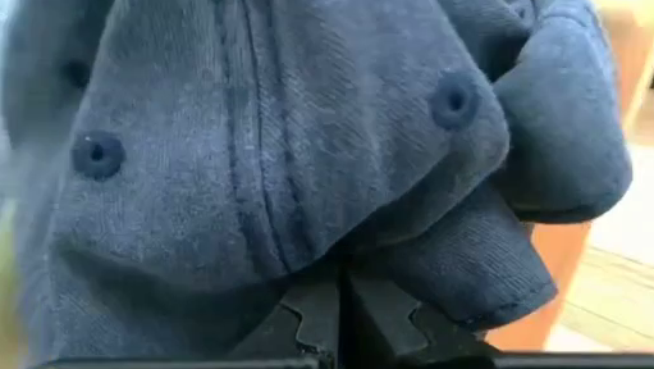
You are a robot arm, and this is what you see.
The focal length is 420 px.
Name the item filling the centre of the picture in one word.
Hat
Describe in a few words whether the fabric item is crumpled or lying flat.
Crumpled and folded
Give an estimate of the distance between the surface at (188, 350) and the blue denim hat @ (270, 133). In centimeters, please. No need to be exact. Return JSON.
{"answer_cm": 6}
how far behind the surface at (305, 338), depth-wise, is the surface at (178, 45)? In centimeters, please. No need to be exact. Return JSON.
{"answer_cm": 3}
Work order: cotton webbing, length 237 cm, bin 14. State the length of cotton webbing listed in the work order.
237 cm
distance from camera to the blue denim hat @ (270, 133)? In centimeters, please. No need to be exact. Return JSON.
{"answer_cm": 9}
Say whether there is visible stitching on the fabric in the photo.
Yes, there is visible stitching on the fabric.
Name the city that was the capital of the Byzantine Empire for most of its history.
Constantinople was the capital of the Byzantine Empire for most of its history.
